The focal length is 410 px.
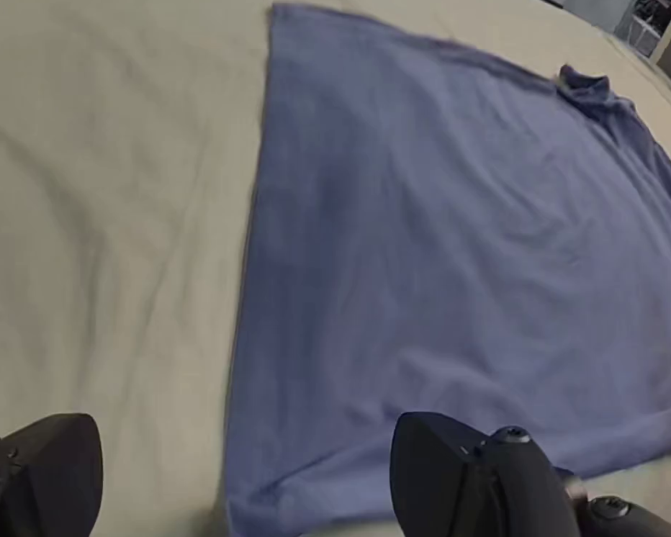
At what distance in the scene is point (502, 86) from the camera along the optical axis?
440mm

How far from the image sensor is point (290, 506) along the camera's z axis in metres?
0.16

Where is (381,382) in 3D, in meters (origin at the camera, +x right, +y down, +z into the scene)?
(0.025, 0.058, 0.205)

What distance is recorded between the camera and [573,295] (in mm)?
287

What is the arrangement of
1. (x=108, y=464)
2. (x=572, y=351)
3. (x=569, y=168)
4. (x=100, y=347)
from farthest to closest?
(x=569, y=168), (x=572, y=351), (x=100, y=347), (x=108, y=464)

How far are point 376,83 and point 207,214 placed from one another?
0.22m

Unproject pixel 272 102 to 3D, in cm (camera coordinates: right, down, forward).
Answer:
(-4.6, -13.0, 29.9)

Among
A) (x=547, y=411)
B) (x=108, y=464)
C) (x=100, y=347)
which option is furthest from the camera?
(x=547, y=411)

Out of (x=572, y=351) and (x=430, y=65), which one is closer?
(x=572, y=351)

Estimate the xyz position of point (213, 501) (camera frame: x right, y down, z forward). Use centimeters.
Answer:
(-4.8, 10.3, 15.4)

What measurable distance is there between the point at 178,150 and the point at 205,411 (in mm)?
170

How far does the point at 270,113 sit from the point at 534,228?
22.9cm

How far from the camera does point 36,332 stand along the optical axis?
0.16 metres

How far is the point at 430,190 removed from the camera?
0.29 meters

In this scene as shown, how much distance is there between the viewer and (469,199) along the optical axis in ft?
0.99

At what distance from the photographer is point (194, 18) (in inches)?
13.70

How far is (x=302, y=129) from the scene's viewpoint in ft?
0.95

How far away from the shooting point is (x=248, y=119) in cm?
28.2

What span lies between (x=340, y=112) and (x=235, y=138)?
94mm

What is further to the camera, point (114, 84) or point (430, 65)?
point (430, 65)

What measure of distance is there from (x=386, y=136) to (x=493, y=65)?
262mm

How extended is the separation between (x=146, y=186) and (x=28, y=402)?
0.14 metres

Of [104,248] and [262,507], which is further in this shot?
[104,248]
